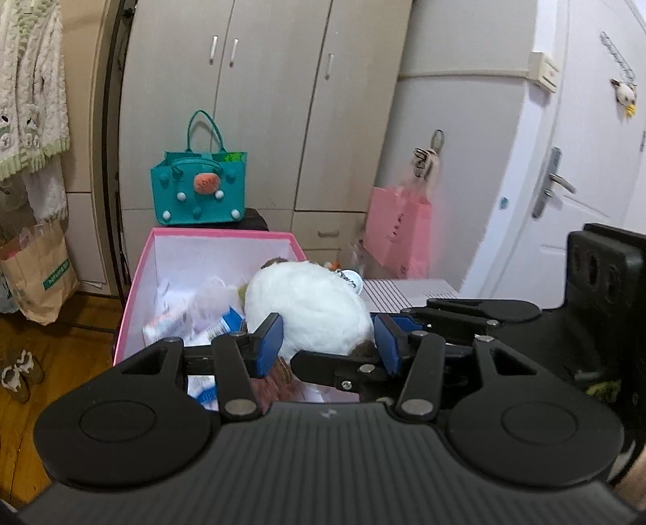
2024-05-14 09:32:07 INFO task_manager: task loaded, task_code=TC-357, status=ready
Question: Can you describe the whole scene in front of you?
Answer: I'm in a room with pale cupboards, a wooden floor and a door on the right. My black gripper is in front of an open box that holds packaged items, with a fluffy white object between my jaws. Several bags are around the room, including one on the floor and one hanging on the wall.

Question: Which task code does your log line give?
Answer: The log line gives the task code TC-357.

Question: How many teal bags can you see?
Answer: I can see one teal bag.

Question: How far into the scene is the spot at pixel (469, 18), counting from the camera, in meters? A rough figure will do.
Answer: The z-distance from the camera to the spot at pixel (469, 18) is 0.69 m.

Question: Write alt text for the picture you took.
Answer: A black gripper reaches for a fluffy white object at an open pink-rimmed box in a room with pale cupboards.

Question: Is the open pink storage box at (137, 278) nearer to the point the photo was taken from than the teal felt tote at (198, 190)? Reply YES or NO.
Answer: YES

